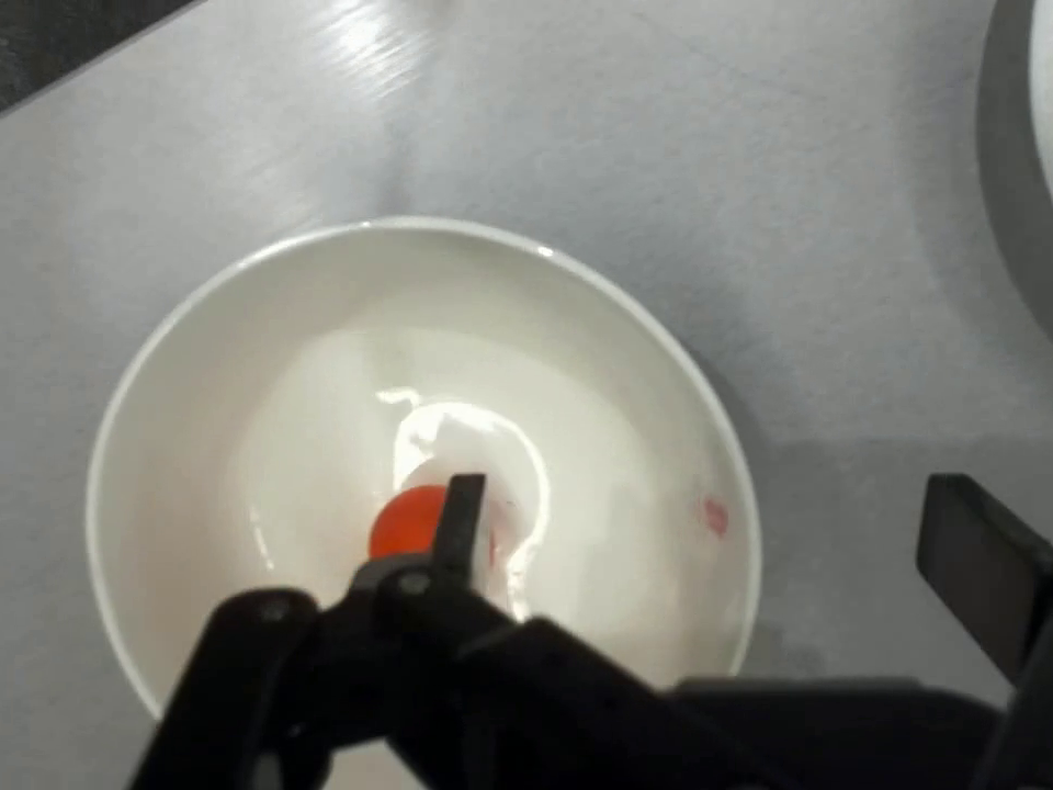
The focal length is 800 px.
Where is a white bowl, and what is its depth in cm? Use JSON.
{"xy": [407, 352], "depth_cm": 26.1}
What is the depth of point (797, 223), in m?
0.259
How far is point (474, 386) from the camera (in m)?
0.263
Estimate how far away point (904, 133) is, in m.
0.252
